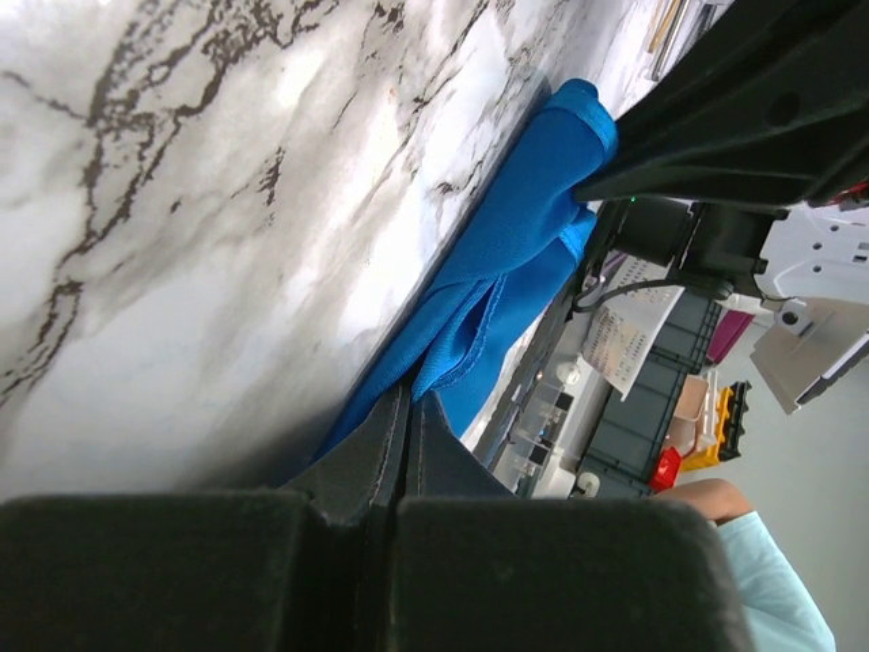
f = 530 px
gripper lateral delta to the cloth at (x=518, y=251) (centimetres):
right by 2.9
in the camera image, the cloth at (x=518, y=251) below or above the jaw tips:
above
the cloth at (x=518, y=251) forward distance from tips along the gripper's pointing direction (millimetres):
34
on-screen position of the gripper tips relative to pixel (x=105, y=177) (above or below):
below
